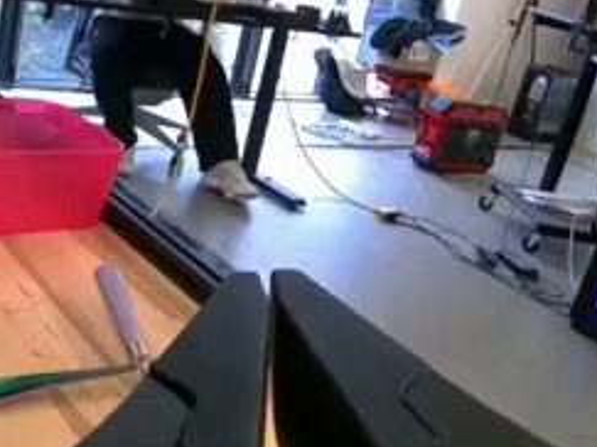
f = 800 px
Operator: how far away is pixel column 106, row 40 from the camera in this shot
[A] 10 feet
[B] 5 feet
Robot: A
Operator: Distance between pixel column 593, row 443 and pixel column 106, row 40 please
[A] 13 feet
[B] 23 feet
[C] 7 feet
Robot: C
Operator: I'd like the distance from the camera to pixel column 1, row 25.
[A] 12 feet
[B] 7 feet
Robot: A
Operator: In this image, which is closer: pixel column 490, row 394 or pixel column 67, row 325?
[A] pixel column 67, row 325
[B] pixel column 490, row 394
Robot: A
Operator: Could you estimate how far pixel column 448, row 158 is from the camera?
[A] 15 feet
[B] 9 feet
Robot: A
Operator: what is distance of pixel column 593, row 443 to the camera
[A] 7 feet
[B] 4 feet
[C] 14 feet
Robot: A
